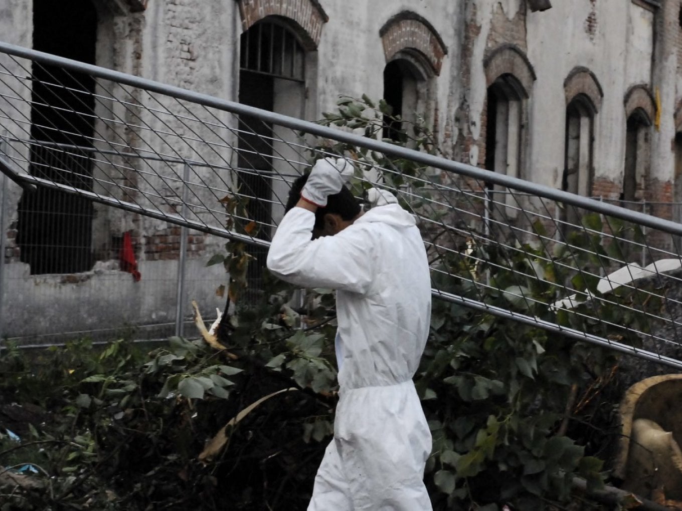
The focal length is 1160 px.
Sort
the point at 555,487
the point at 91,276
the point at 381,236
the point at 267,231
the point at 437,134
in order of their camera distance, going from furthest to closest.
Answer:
the point at 437,134 > the point at 91,276 > the point at 267,231 > the point at 555,487 > the point at 381,236

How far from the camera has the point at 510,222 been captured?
19.2ft

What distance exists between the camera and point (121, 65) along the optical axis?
1005cm

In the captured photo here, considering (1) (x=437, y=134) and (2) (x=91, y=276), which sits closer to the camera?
(2) (x=91, y=276)

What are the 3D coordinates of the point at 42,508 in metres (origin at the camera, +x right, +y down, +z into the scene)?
(-1.31, 1.11, 5.12)

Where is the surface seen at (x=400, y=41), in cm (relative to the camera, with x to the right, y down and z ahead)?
(71, -252, 1361)

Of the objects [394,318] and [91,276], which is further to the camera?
[91,276]

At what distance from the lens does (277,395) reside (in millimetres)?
5168

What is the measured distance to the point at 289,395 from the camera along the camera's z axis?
5.17 metres

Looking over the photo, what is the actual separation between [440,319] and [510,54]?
37.8 ft

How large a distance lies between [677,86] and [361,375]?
785 inches

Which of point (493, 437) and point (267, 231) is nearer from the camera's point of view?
point (493, 437)

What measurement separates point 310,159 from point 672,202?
1924 centimetres

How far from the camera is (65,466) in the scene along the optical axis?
5633 millimetres

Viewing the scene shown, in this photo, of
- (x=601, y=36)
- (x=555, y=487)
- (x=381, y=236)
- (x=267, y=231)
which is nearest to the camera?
(x=381, y=236)

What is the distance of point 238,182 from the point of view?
718 centimetres

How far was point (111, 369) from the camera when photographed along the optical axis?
7.57m

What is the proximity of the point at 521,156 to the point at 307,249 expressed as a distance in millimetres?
13498

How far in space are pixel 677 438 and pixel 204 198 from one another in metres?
5.62

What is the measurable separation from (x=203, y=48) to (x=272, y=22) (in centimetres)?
136

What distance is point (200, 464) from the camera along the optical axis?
5144 mm

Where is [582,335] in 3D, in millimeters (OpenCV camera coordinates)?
(1017, 337, 4848)

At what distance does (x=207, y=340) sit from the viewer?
210 inches
